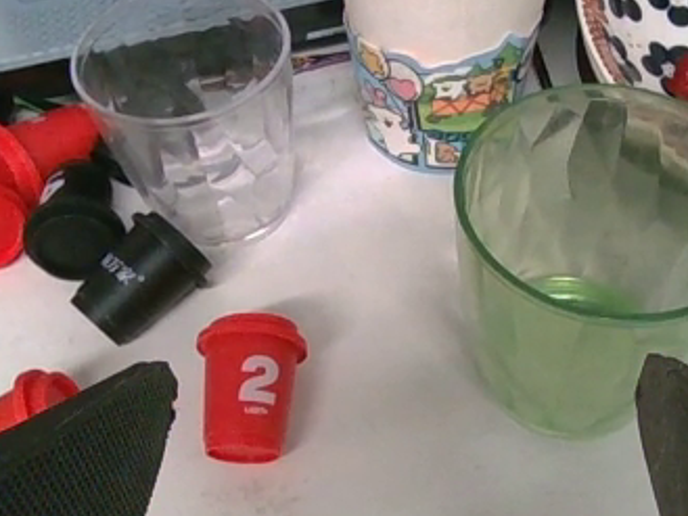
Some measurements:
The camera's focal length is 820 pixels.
Give me the depth of the point at 586,301. Report lengths in m.
0.29 m
Q: distance between the point at 559,441 and the point at 492,92? Report lengths in m.
0.13 m
Need depth of the point at 645,168 from the camera. Report lengths in m.
0.25 m
